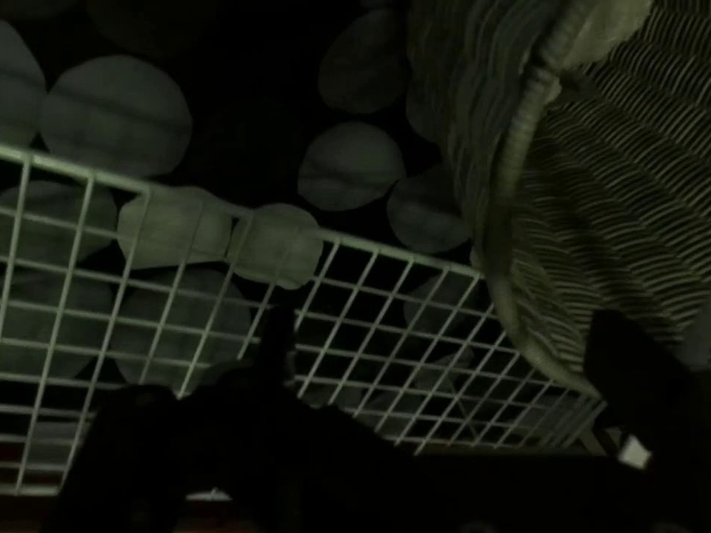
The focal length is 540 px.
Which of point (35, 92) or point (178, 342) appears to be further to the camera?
point (178, 342)

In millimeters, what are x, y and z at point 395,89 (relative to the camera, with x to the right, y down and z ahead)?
(31, -141, 434)

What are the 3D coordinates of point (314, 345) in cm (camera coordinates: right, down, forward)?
(-4.5, 8.7, 59.5)

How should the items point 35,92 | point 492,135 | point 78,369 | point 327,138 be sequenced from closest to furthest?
point 492,135 → point 35,92 → point 327,138 → point 78,369

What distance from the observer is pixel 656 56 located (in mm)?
439

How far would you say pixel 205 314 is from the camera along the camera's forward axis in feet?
1.735

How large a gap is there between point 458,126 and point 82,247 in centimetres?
33.6

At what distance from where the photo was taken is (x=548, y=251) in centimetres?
37.2

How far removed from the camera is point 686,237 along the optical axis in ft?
1.212

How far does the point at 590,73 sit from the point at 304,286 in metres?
0.322

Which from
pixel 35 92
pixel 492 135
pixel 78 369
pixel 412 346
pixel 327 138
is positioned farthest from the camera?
pixel 412 346

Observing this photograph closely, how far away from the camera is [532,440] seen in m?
0.748

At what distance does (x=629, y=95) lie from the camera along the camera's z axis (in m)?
0.451

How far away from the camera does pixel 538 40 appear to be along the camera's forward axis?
0.606ft

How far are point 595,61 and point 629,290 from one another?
0.717 feet

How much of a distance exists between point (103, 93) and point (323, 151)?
170mm

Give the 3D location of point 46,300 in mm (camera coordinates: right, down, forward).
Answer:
(-272, 30, 469)

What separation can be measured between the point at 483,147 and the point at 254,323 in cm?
36.8

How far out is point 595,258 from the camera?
1.237 feet

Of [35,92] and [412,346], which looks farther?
[412,346]

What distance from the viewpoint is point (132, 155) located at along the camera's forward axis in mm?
410

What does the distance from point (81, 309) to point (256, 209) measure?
0.185m

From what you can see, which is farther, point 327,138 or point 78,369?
point 78,369
